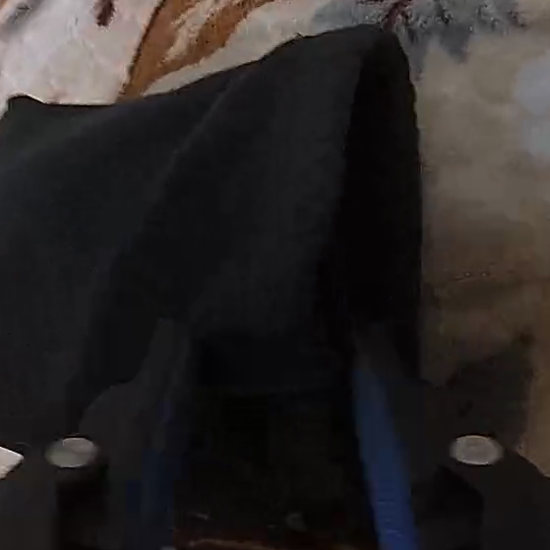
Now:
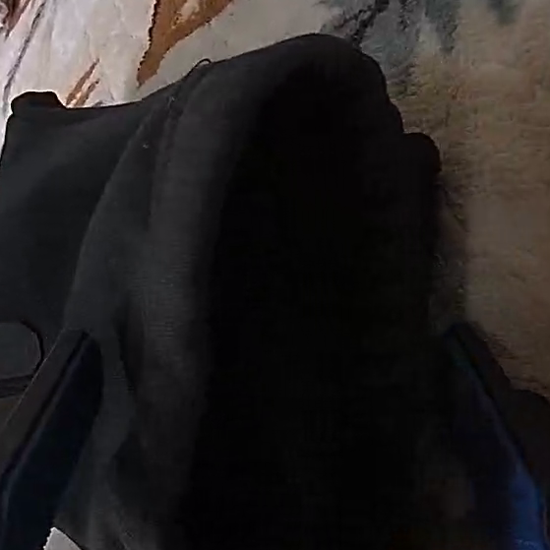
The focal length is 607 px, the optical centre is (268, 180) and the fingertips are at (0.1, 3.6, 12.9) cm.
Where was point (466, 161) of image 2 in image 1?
[432, 144]
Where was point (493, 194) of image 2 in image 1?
[453, 161]
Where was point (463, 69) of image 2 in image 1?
[429, 89]
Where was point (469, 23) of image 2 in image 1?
[434, 62]
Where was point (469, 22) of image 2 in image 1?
[434, 61]
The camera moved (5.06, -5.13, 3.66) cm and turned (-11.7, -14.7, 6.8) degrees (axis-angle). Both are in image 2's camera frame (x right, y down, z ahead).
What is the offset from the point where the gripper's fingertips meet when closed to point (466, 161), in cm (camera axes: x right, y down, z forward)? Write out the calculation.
In image 1: (432, 144)
Lens distortion: small
Corrected for the turn = (432, 144) rotated by (11.7, 14.7, -6.8) degrees = (612, -29)
Parallax in y = -29 − 161 = -190 px
Pixels from centre = -29 − 180 = -209 px
Depth = (focal length × move down − pixels from centre × move ahead) / parallax = (607 × (-5.13) − (-209) × 3.66) / (-190) = (-3113.91 − (-764.94)) / (-190) = -2348.97 / (-190) = 12.4 cm
Right of the camera ≈ 4.2 cm
Down from the camera ≈ -0.4 cm
From the fingertips = (right, down, depth) − fingertips = (4.2, -0.4, 12.4) − (0.1, 3.6, 12.9) = (4.1, -4.0, -0.5) cm
Would the fingertips close on that exact spot? no
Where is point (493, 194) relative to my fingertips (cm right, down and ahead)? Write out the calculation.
In image 1: (453, 161)
Lens distortion: small
Corrected for the turn = (453, 161) rotated by (11.7, 14.7, -6.8) degrees = (640, -13)
Parallax in y = -13 − 194 = -207 px
Pixels from centre = -13 − 180 = -193 px
Depth = (focal length × move down − pixels from centre × move ahead) / parallax = (607 × (-5.13) − (-193) × 3.66) / (-207) = (-3113.91 − (-706.38)) / (-207) = -2407.53 / (-207) = 11.6 cm
Right of the camera ≈ 4.5 cm
Down from the camera ≈ 0.3 cm
From the fingertips = (right, down, depth) − fingertips = (4.5, 0.3, 11.6) − (0.1, 3.6, 12.9) = (4.4, -3.3, -1.3) cm
Would the fingertips close on that exact spot? no
